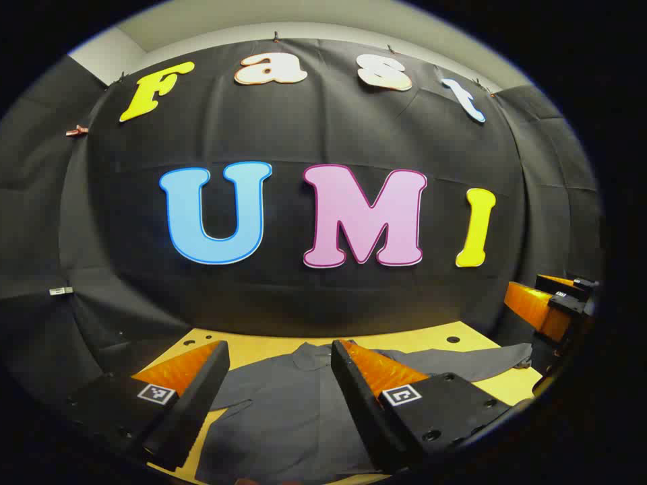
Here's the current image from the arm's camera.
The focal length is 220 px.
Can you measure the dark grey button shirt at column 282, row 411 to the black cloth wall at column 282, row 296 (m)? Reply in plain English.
Close to 0.37 m.
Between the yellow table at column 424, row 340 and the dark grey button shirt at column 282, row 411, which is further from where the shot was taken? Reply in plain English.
It's the yellow table.
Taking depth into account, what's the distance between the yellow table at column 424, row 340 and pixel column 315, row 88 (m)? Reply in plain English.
My estimate is 1.00 m.
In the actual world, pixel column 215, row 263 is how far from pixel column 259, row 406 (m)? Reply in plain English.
Somewhere around 0.45 m.
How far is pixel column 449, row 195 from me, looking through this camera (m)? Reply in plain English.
Its depth is about 0.58 m.
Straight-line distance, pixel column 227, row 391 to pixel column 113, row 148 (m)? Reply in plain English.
The distance is about 1.00 m.
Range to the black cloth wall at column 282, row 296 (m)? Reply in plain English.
About 0.61 m from the camera.
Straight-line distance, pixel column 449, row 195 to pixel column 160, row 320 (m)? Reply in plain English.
Straight line: 1.11 m.
